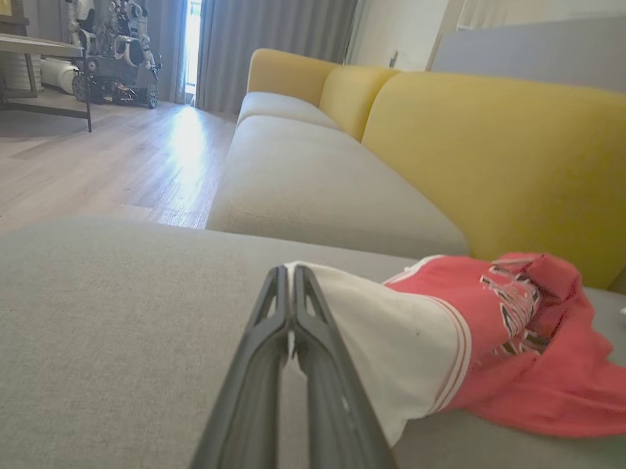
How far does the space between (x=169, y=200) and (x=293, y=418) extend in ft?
4.186

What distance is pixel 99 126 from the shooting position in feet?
6.587

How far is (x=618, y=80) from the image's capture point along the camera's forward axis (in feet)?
2.688

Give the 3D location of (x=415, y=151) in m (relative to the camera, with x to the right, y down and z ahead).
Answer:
(0.337, -0.276, 1.098)

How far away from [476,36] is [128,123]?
85.30 inches

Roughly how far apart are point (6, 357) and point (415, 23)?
7.689 feet

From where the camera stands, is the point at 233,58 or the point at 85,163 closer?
the point at 85,163

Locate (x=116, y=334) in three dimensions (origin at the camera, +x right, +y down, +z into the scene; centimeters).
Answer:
(-15.3, 7.8, 23.2)

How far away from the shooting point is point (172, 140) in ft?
6.807

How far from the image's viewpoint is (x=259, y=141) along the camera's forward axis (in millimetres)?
988

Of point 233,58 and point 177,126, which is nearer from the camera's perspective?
point 177,126

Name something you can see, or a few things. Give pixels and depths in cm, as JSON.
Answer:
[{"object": "garment", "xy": [555, 385], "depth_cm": 25.8}]

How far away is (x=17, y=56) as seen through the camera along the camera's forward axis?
2165 mm

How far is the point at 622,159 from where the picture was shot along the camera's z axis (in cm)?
58.4

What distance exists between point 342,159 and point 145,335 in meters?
0.822

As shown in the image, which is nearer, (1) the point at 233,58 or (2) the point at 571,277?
(2) the point at 571,277

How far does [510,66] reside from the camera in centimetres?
120.0

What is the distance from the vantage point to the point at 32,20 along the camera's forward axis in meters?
2.536
